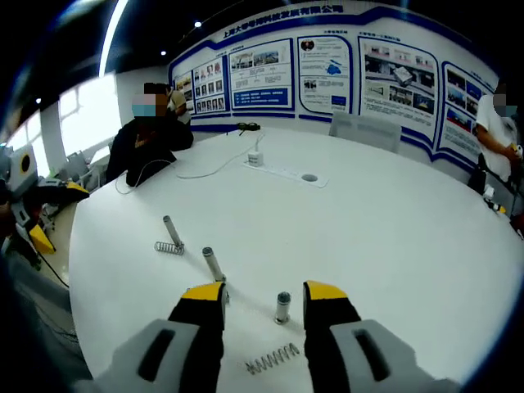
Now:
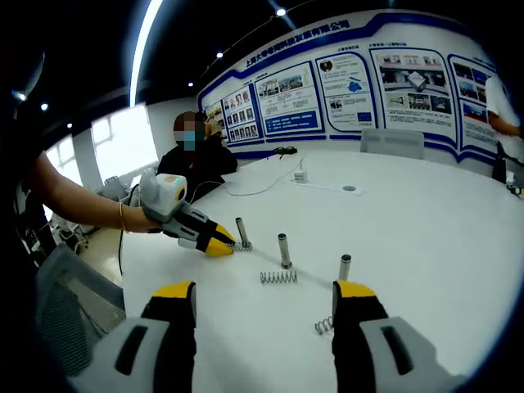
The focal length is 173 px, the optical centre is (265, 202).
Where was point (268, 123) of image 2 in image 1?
[237, 96]
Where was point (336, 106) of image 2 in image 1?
[310, 86]
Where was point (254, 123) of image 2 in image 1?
[222, 95]
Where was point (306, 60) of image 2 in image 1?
[287, 37]
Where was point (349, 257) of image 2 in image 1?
[286, 296]
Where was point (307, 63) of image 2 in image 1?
[288, 40]
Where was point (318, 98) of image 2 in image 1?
[292, 76]
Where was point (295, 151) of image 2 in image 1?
[258, 127]
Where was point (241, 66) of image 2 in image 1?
[218, 37]
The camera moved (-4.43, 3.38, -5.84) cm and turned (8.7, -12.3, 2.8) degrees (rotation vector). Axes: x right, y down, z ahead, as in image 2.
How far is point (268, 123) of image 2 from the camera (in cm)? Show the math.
In image 1: (237, 96)
Lens distortion: too large to triangulate
Depth ≈ 276.3 cm
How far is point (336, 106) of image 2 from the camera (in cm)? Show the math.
In image 1: (310, 86)
Lens distortion: too large to triangulate
Depth ≈ 182.3 cm
